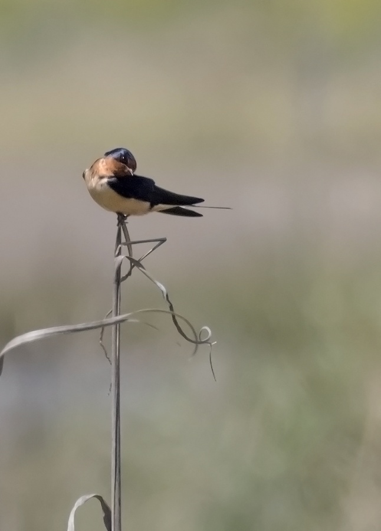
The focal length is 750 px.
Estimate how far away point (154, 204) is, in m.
0.712
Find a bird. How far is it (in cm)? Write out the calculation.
Location: (131, 189)
Opposite edges: (85, 170), (201, 216)
Size in pixels = sqrt((201 - 85)**2 + (216 - 170)**2) = 125 px
True size ~ 11.5 cm
Distance = focal length * true size / size in pixels = 750 * 11.5 / 125 = 69.0 cm
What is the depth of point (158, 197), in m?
0.708
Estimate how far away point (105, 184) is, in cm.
68.6
